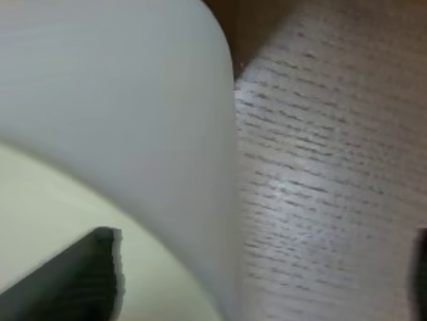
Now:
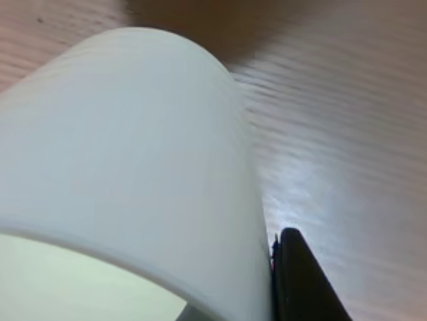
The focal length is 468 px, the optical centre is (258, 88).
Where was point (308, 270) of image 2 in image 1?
on the gripper
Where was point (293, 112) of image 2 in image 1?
[345, 175]
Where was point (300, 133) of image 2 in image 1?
[351, 199]
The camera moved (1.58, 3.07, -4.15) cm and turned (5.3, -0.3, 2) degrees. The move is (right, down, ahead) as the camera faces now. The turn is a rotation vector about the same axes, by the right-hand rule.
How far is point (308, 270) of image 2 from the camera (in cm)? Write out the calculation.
Match in image 1: it moves with the camera, so can't triangulate
Depth by eye ≈ 7.4 cm
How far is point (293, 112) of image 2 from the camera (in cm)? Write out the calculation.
Match in image 1: (345, 175)
Lens distortion: small
With the camera's turn undone = (345, 175) rotated by (-5.3, 0.3, -2) degrees = (353, 218)
Shift in y = 218 - 112 = 106 px
Pixels from centre = 218 - 88 = 130 px
Depth = (focal length · move down - pixels from centre · move ahead) / shift = (468 · 3.07 - 130 · (-4.15)) / 106 = (1436.76 - (-539.5)) / 106 = 1976.26 / 106 = 18.6 cm
